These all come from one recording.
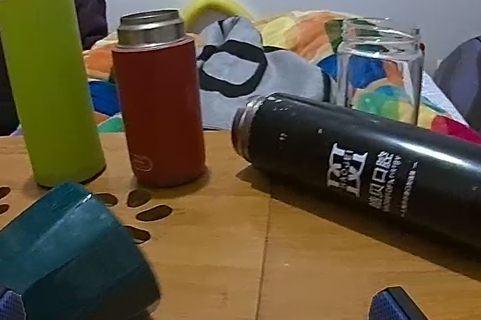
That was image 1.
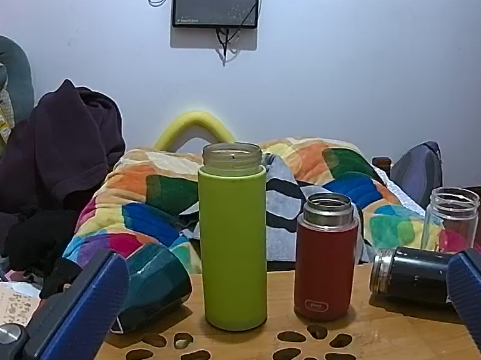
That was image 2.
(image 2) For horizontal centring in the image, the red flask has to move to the left.
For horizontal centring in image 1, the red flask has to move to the right.
